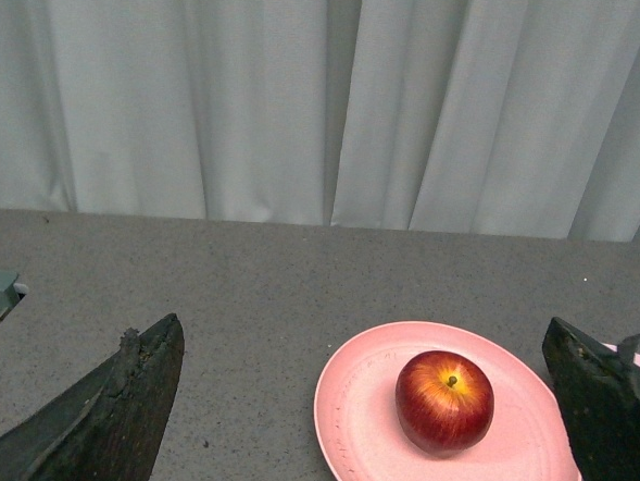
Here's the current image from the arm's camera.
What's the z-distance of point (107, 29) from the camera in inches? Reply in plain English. The camera is 21.6 inches from point (107, 29).
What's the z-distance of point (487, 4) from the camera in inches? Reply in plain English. The camera is 20.6 inches from point (487, 4).
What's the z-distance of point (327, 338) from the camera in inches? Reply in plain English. The camera is 19.1 inches from point (327, 338).
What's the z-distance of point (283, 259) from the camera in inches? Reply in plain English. The camera is 24.0 inches from point (283, 259).
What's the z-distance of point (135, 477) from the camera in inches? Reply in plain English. The camera is 3.1 inches from point (135, 477).
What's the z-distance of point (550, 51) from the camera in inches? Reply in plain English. The camera is 22.2 inches from point (550, 51).
